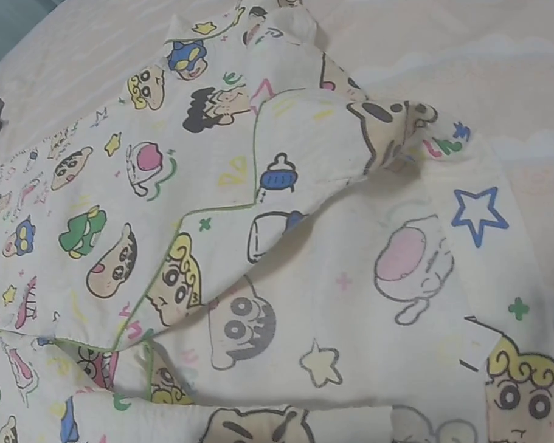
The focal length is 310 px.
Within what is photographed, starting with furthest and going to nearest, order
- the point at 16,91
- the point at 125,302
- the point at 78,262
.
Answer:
the point at 16,91 → the point at 78,262 → the point at 125,302

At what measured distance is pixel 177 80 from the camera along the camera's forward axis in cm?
24.8

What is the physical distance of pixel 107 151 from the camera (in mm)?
262

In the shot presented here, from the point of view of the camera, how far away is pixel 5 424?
0.531ft

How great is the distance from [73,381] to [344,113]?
205 mm

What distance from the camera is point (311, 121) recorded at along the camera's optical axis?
14.0 cm

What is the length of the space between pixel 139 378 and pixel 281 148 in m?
0.136

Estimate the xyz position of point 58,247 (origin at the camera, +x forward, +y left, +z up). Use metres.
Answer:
(0.219, 0.176, -0.014)

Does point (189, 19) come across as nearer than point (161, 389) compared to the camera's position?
No

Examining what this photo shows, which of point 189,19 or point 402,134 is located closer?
point 402,134

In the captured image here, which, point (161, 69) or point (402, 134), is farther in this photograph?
point (161, 69)

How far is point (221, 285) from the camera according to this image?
0.145m

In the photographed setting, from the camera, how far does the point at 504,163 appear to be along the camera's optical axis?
0.140 metres

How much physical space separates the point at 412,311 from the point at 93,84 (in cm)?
43.3

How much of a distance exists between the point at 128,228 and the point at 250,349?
12.1 centimetres

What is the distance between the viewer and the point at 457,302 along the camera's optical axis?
11.6cm

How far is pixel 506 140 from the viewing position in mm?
145

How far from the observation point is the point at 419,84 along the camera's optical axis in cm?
17.8

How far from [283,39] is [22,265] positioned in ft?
0.955

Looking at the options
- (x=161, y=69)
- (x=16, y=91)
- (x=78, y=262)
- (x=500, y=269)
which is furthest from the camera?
(x=16, y=91)

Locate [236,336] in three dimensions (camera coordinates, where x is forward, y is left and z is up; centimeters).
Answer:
(14.1, 1.8, -5.4)

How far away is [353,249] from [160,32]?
1.188ft

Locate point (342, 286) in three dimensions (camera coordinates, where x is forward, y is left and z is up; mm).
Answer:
(130, -28, -26)
